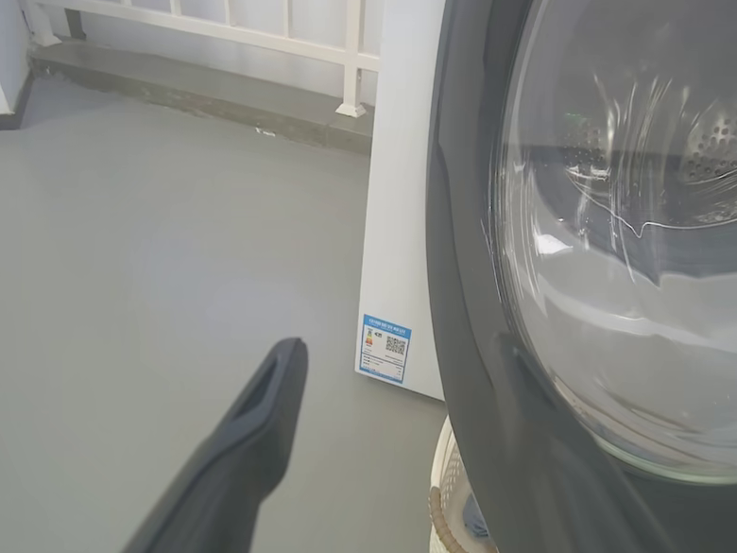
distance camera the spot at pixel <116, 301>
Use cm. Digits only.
79.6
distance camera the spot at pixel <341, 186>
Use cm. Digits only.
115.2
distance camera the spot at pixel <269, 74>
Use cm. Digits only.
140.2
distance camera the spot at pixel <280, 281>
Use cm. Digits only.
85.9
